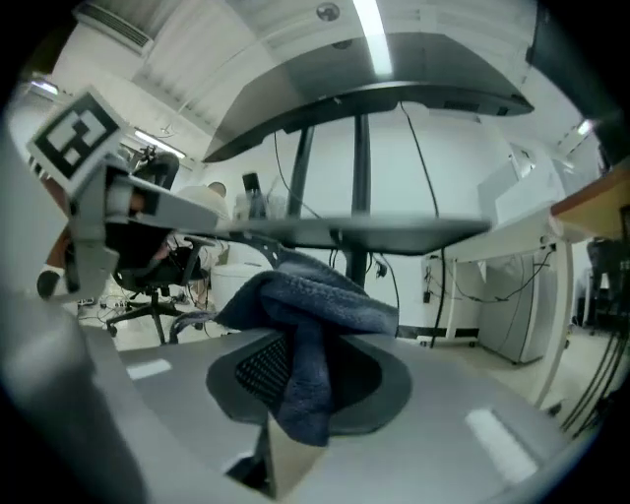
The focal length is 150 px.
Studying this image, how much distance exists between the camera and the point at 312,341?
0.087 m

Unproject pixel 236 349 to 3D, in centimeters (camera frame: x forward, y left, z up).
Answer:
(5.6, 3.6, -4.7)

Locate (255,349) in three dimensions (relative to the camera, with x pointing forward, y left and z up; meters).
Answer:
(0.059, 0.028, -0.048)

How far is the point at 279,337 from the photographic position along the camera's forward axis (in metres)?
0.076

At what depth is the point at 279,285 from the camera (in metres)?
0.091

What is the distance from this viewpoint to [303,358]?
0.082 meters

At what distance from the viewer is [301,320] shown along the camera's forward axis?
3.60 inches

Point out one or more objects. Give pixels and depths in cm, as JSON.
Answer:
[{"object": "cloth", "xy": [311, 315], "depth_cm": 8.9}]

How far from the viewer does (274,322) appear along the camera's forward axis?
3.65 inches

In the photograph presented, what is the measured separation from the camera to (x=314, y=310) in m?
0.085

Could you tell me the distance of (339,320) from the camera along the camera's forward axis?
0.083m
